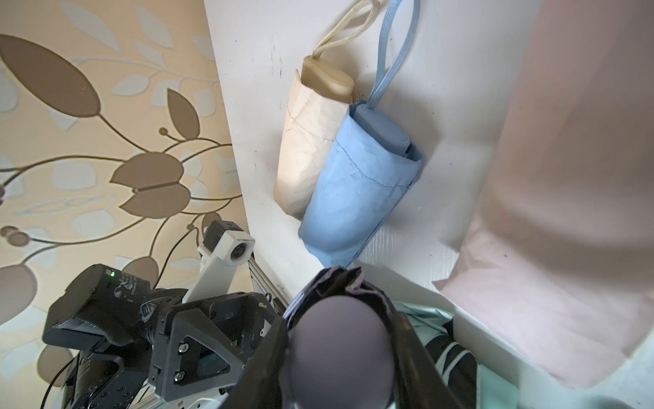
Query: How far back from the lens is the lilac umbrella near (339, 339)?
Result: roughly 80 millimeters
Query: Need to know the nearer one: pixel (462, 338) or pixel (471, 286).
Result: pixel (471, 286)
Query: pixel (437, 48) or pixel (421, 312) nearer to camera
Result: pixel (437, 48)
